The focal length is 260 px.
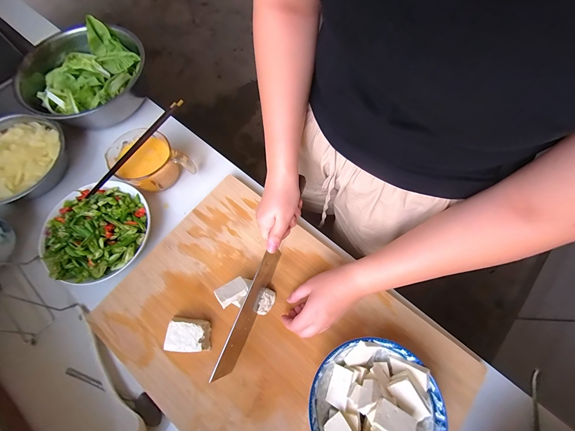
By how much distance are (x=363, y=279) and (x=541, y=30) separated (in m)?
0.289

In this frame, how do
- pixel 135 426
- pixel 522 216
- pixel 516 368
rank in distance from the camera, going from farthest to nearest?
pixel 516 368
pixel 135 426
pixel 522 216

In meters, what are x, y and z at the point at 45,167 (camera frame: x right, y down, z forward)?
(-0.490, -0.098, 0.519)

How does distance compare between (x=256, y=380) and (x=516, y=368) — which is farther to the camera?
(x=516, y=368)

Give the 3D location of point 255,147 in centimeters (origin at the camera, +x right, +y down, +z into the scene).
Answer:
(-18.1, -38.2, 144.0)

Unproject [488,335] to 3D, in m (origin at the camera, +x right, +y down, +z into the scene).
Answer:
(0.795, 0.476, 1.017)

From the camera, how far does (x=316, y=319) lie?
36.9cm

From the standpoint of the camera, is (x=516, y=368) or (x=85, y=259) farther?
(x=516, y=368)

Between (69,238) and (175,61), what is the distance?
5.284 ft

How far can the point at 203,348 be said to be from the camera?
416mm

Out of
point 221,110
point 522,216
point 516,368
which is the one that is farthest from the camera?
point 221,110

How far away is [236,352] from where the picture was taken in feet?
1.370

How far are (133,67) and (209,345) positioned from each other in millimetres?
653

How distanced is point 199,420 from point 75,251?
1.163 ft

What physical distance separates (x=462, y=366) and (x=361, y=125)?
403 mm

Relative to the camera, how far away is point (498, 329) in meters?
1.016

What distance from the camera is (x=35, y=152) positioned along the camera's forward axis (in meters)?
0.526

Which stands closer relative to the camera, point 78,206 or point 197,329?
point 197,329

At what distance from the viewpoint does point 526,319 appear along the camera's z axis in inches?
36.11

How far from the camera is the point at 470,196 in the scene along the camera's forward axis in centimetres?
32.4

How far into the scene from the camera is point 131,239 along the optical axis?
473 millimetres

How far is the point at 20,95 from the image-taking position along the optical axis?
561 millimetres

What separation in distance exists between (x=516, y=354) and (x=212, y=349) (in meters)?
1.017
